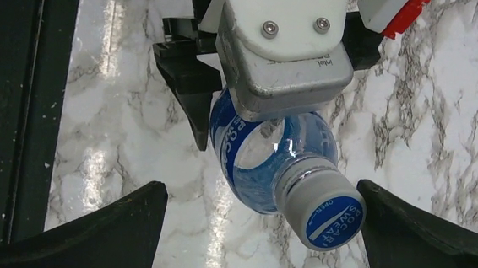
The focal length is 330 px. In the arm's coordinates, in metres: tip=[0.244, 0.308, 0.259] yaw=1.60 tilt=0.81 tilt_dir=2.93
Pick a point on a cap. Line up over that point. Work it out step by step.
Cap: at (322, 206)
Going straight down, the gripper lands at: (256, 186)
Error right in the image ≈ 0.017 m
Error up in the image ≈ 0.001 m
Image right, in the arm's axes = (cos(yaw), sin(yaw)) = (cos(1.60), sin(1.60)) = (-0.029, 1.000)
Image up, in the arm's axes = (-sin(yaw), cos(yaw)) = (-1.000, -0.029)
Move = error right × image right + error up × image up = 0.017 × (-0.029, 1.000) + 0.001 × (-1.000, -0.029) = (-0.001, 0.017) m
New position = tip + move = (0.244, 0.308) + (-0.001, 0.017) = (0.243, 0.325) m
Distance to move = √((-0.001)² + 0.017²) = 0.017 m
Lined up before the move (within 0.02 m)? 0.017 < 0.02, so yes
